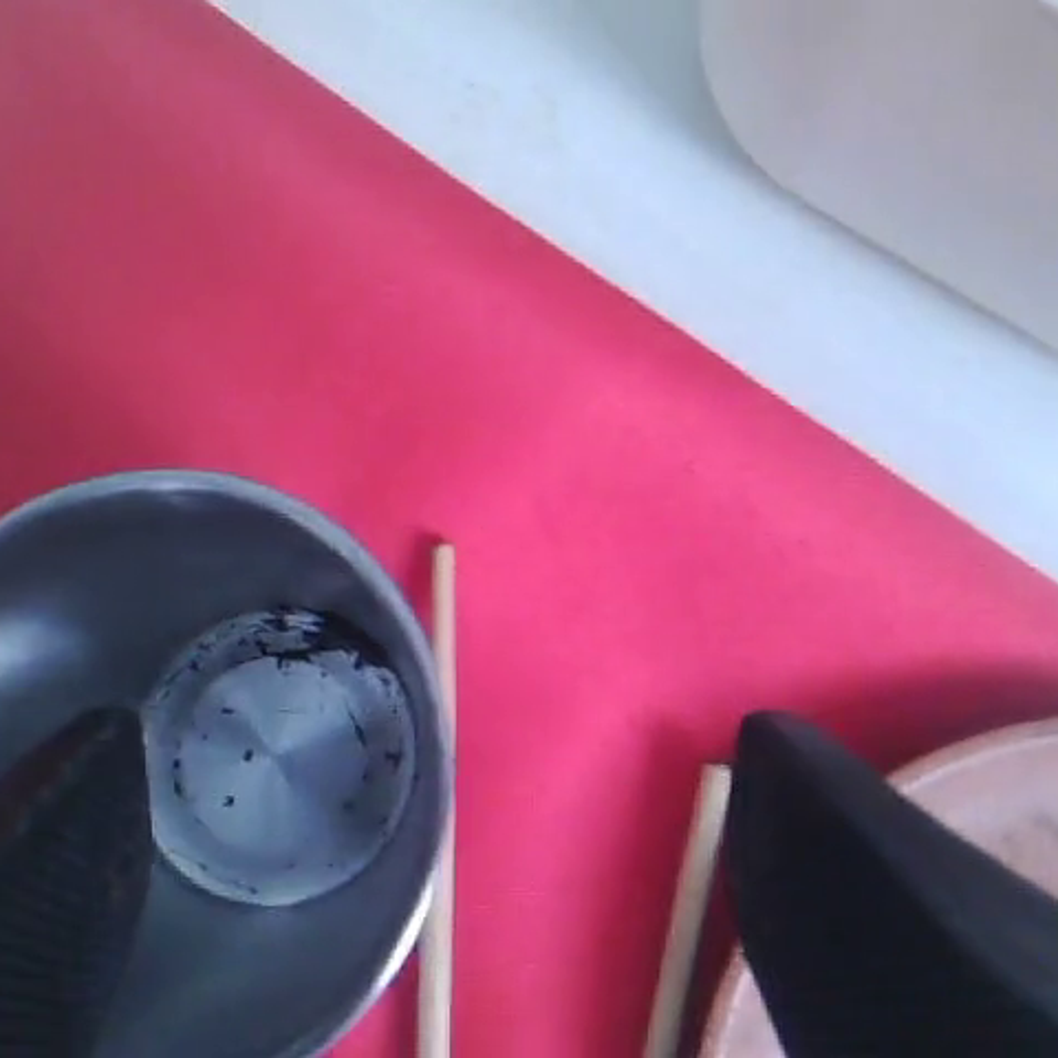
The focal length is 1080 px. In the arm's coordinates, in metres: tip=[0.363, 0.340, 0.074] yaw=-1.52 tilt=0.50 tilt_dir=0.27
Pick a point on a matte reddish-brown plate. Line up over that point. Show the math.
Matte reddish-brown plate: pixel (1043, 794)
Going straight down, the gripper lands at: (456, 777)
Offset right in the picture ~ 0.096 m
Offset up in the picture ~ -0.009 m
Picture right, in the arm's axes = (cos(yaw), sin(yaw)) = (cos(-1.52), sin(-1.52)) = (0.051, -0.999)
Picture up, in the arm's axes = (-sin(yaw), cos(yaw)) = (0.999, 0.051)
Move = offset right * picture right + offset up * picture up = 0.096 * (0.051, -0.999) + (-0.009) * (0.999, 0.051) = (-0.004, -0.096) m
Goal = tip + move = (0.363, 0.340) + (-0.004, -0.096) = (0.359, 0.244) m
Distance to move = sqrt((-0.004)**2 + (-0.096)**2) = 0.096 m
Lined up already (within 0.02 m)? 0.096 >= 0.02, so no
